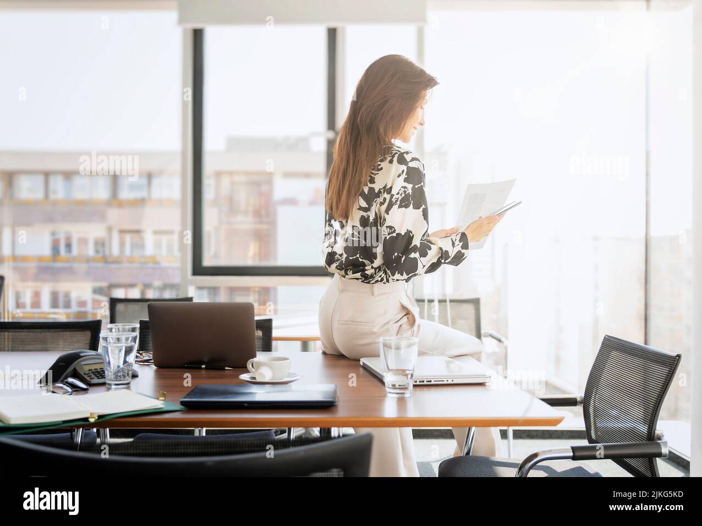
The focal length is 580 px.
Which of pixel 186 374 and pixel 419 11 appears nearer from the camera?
pixel 186 374

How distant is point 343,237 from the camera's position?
1.92 meters

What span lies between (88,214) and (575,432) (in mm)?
3328

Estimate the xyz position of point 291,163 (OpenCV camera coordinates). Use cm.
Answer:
(-39, -65, 375)

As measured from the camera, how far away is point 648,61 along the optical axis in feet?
11.5

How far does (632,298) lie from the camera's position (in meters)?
3.51

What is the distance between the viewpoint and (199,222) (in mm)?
3797

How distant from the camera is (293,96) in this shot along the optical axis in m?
3.76

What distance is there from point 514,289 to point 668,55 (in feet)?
5.26

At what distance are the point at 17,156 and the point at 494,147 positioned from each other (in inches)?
120

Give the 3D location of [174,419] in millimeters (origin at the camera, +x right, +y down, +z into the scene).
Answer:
(-346, 306, 1127)

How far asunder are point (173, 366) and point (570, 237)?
105 inches

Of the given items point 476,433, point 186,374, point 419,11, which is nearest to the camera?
point 186,374

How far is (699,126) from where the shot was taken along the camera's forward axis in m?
2.50

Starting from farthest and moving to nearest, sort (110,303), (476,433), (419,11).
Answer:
(419,11), (110,303), (476,433)

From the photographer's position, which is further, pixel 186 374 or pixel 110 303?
pixel 110 303

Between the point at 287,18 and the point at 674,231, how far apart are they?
264 centimetres

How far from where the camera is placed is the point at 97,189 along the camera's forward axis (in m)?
3.72

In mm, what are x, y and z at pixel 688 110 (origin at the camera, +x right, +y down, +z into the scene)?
(1833, -831, 3116)

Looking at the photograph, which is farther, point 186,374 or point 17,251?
point 17,251

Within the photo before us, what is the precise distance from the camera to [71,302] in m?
3.78

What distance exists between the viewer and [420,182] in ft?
6.14

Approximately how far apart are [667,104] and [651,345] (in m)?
1.43
